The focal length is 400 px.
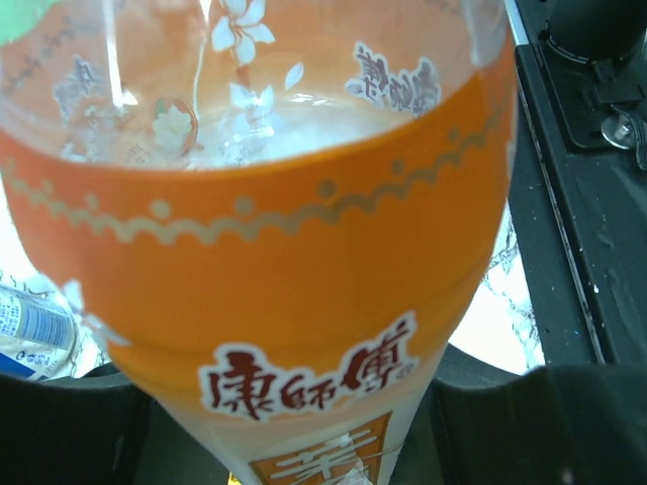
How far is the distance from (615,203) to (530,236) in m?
0.06

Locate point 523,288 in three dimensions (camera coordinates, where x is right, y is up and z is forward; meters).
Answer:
(0.119, -0.025, 0.237)

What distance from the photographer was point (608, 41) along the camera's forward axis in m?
0.28

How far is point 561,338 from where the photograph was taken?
23.0cm

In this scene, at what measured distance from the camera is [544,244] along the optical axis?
0.26 meters

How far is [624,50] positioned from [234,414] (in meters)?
0.36

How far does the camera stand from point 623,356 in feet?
0.72

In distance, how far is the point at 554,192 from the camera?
271mm

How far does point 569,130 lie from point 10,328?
1.191 feet

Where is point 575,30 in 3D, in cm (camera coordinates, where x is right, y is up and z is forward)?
(17.9, 15.5, 28.0)

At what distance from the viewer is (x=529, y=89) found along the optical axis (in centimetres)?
30.1

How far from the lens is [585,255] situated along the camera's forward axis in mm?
246

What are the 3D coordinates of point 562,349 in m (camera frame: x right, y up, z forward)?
(0.137, -0.059, 0.228)

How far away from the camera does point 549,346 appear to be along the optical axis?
22.8 centimetres

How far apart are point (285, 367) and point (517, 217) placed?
0.26 meters

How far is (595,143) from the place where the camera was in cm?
27.0

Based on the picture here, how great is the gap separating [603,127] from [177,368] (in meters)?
0.33
